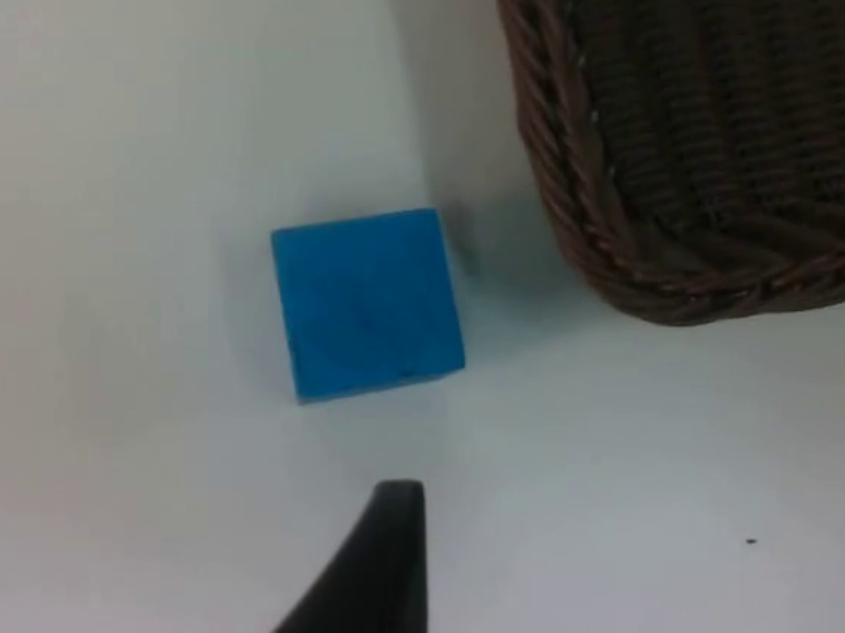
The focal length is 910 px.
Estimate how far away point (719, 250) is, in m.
0.292
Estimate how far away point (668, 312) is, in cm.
26.1
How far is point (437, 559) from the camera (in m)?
0.293
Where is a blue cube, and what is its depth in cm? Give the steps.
Location: (368, 303)
Opposite edges: (355, 219), (382, 389)
Span in pixels = sqrt((382 - 355)^2 + (389 - 219)^2) = 172 px
True span: about 5.0 cm
Distance = focal length * true span / span in pixels = 910 * 5.0 / 172 = 26.5 cm
